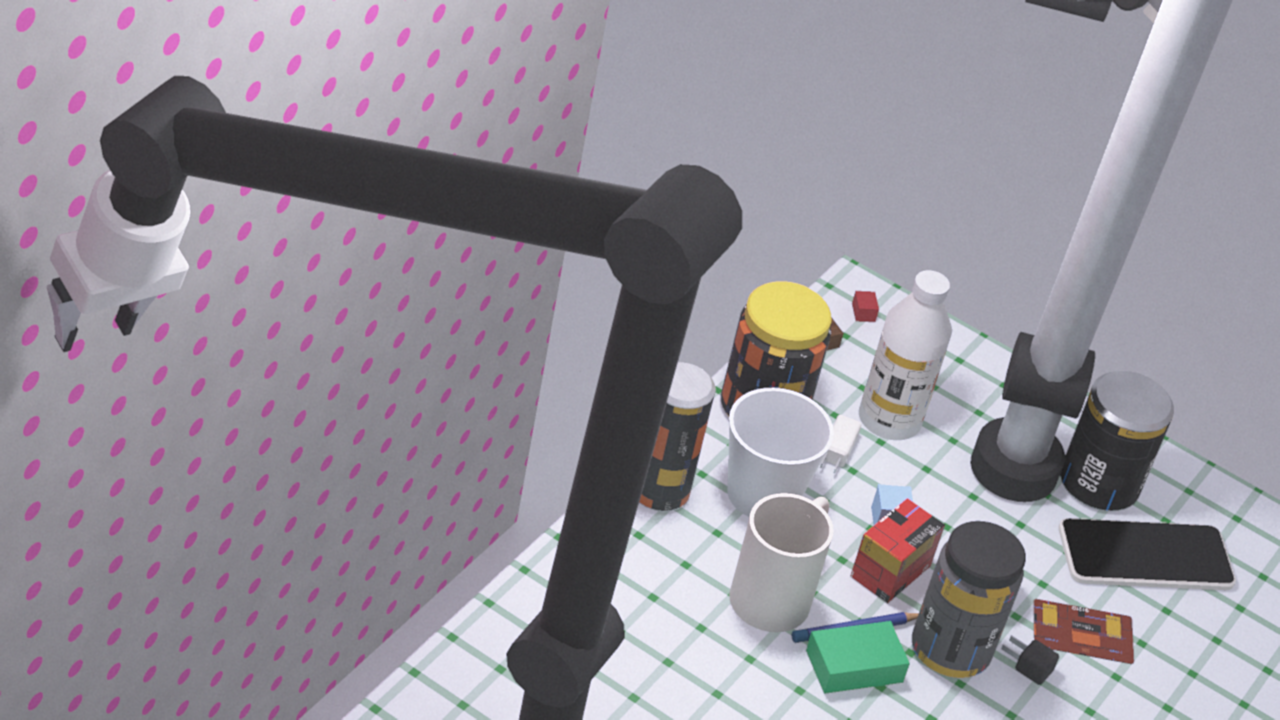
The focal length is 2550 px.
- the cup at <774, 445> camera range: 222 cm
- the block at <865, 306> camera range: 239 cm
- the jar at <969, 599> camera range: 202 cm
- the card at <1084, 631> camera range: 215 cm
- the spot at pixel <740, 566> camera range: 208 cm
